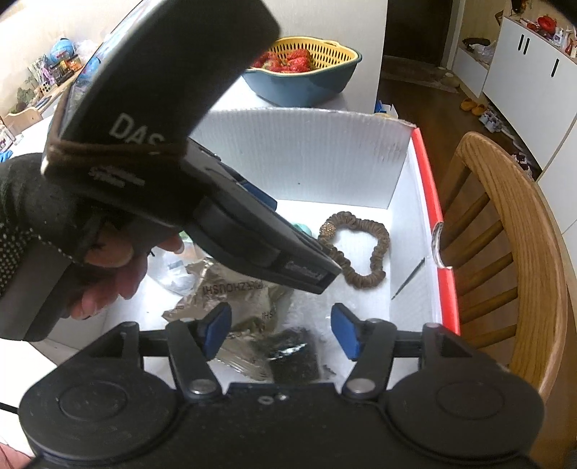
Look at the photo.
Which of these two is further from the camera: the surface at <349, 243>, the surface at <295, 322>? Answer in a sentence.
Answer:
That would be the surface at <349, 243>.
Camera-wise, the surface at <352, 274> or the surface at <75, 206>, which is closer? Answer in a sentence.
Answer:
The surface at <75, 206> is nearer.
Looking at this photo, what's the depth of the surface at <391, 37>? Tell me briefly.
Answer:
188.4 cm from the camera.
What's the depth to the surface at <246, 79>? Tell me briefly.
Answer:
Estimated at 36.4 cm.
Distance of the surface at <163, 177> from the lens? Tell me briefly.
Answer:
About 7.5 cm.
how far apart the surface at <391, 37> and the surface at <295, 322>
Tell me briefly.
Answer:
About 290.1 cm apart.
